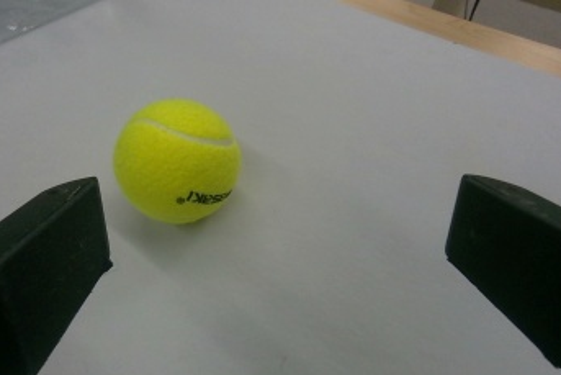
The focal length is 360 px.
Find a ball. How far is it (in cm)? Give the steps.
Position in the image: (177, 161)
Opposite edges: (132, 115), (221, 205)
Apparent size = sqrt((221 - 132)^2 + (205 - 115)^2) = 127 px
Actual size: about 6.4 cm
Depth = focal length * actual size / apparent size = 360 * 6.4 / 127 = 18.1 cm
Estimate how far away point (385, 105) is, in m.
0.278
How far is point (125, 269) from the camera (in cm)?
19.4
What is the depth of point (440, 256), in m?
0.202
